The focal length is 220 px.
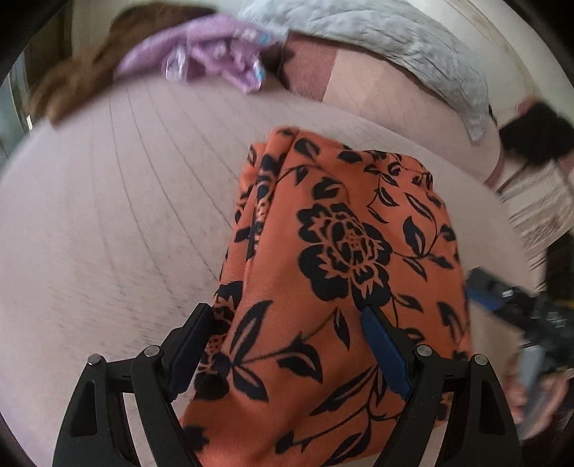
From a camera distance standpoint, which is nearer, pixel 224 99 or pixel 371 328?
pixel 371 328

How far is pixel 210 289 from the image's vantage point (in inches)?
6.18

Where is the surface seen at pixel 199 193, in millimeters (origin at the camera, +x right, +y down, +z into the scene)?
(-82, -51, 193)

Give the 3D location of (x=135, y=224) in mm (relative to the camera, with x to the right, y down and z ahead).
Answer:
(-134, -20, 161)

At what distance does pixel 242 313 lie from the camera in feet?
0.329

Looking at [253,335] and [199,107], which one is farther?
[199,107]

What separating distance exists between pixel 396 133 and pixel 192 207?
46.9 centimetres

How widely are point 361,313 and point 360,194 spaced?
0.096 metres

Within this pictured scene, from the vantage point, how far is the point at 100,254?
0.139 meters

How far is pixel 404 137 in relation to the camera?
1.373ft

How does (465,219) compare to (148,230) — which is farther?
(465,219)

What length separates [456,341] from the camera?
0.131 metres

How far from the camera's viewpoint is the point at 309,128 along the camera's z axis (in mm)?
299

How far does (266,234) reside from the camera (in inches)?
4.78

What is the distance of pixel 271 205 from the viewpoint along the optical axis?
0.132 meters

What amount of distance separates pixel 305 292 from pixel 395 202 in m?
0.132

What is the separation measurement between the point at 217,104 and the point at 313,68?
0.708 feet

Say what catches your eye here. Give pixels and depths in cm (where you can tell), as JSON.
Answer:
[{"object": "crumpled purple garment", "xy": [207, 61]}, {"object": "pale pink quilted bed", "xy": [107, 229], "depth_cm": 15.0}, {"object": "brown garment", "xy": [81, 82]}, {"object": "grey quilted pillow", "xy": [387, 44]}]
